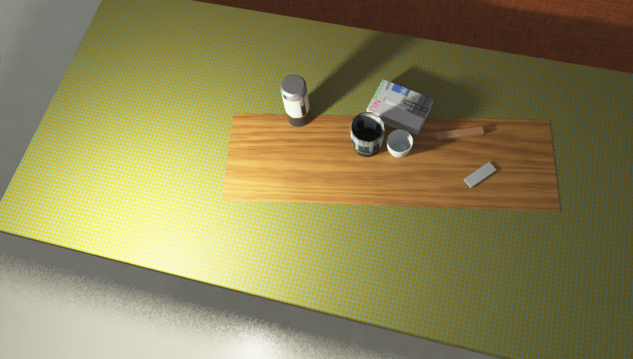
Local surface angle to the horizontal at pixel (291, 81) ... 0 deg
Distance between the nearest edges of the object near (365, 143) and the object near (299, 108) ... 10.4cm
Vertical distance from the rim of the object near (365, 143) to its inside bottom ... 7.9cm
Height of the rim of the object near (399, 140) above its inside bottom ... 4.1cm
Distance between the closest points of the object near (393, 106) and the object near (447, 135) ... 3.4cm
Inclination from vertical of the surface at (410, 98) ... 90 deg
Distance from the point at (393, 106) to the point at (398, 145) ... 8.5cm
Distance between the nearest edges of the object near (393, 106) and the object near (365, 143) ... 3.1cm
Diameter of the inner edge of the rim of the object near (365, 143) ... 6.6cm
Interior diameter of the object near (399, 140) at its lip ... 5.1cm
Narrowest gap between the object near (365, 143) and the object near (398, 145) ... 0.8cm
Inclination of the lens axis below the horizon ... 67 deg
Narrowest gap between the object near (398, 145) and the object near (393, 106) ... 1.9cm
